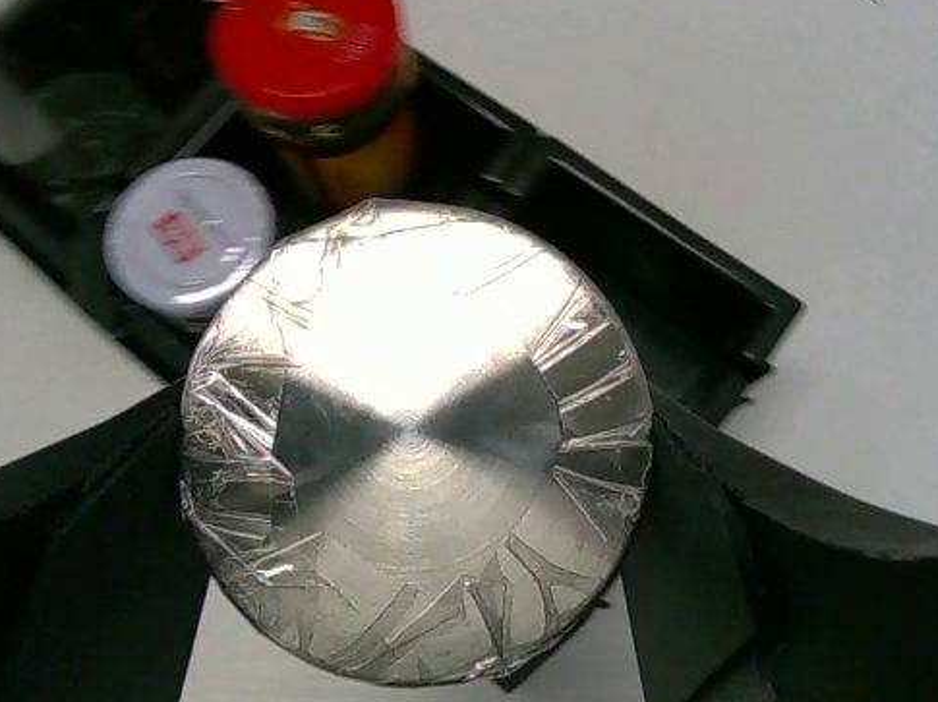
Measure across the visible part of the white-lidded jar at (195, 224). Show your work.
Actual span ≈ 6.3 cm
Opposite edges: (128, 297), (245, 170)
Apparent span = √((245 - 128)² + (297 - 170)²) = 173 px
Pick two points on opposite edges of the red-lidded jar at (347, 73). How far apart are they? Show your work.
Actual span ≈ 6.1 cm
Opposite edges: (241, 104), (413, 55)
Apparent span = √((413 - 241)² + (104 - 55)²) = 179 px
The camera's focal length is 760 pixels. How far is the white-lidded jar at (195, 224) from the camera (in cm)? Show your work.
Distance from the camera = focal length · actual span / apparent span = 760 · 6.3 / 173 = 27.7 cm
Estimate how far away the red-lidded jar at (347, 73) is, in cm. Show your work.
Distance from the camera = focal length · actual span / apparent span = 760 · 6.1 / 179 = 25.9 cm
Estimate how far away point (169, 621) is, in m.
0.111
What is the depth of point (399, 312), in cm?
11.1
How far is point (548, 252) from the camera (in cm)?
11.4
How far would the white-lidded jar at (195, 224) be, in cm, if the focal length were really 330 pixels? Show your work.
Distance from the camera = focal length · actual span / apparent span = 330 · 6.3 / 173 = 12.0 cm
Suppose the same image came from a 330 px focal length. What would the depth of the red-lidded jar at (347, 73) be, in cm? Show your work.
Distance from the camera = focal length · actual span / apparent span = 330 · 6.1 / 179 = 11.2 cm
